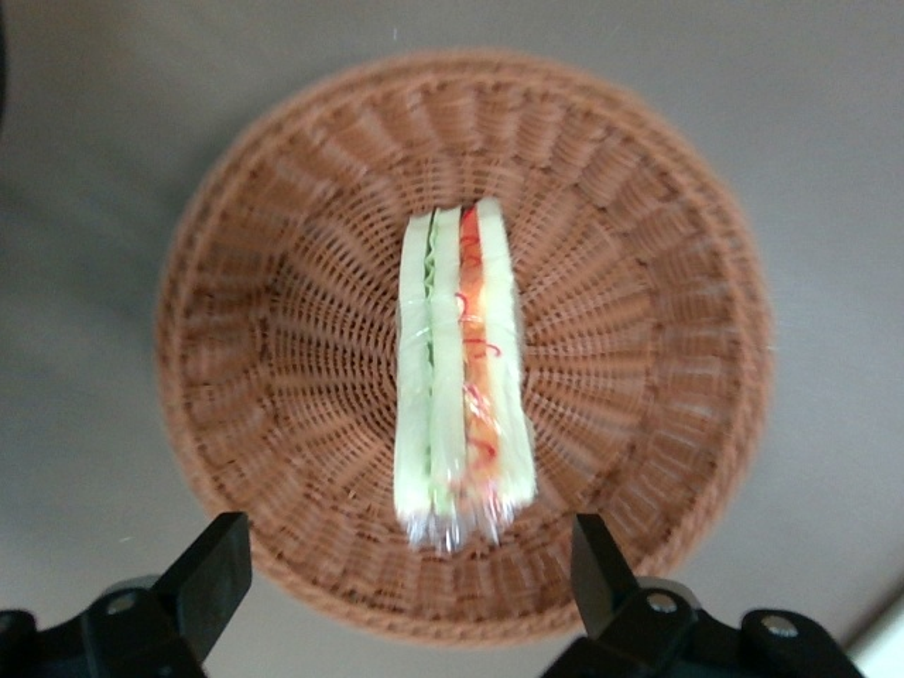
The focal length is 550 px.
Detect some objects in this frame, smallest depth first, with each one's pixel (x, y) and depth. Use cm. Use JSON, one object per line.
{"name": "wrapped sandwich", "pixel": [464, 465], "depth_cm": 19.4}
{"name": "brown wicker basket", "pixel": [644, 305], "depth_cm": 29.3}

